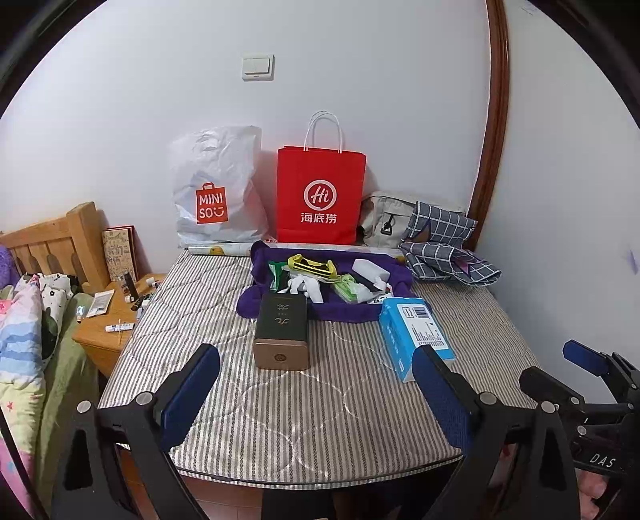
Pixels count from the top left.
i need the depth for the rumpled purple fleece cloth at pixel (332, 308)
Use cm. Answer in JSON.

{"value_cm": 45.7}

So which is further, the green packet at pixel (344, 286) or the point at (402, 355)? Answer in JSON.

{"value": "green packet at pixel (344, 286)"}

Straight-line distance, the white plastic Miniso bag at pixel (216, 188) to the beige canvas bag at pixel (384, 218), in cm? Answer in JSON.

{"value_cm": 46.5}

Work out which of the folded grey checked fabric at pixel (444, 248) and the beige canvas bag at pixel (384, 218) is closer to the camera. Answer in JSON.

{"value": "folded grey checked fabric"}

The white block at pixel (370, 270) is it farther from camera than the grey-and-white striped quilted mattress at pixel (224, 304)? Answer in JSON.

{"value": true}

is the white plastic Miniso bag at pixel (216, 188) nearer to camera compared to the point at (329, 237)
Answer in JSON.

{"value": true}

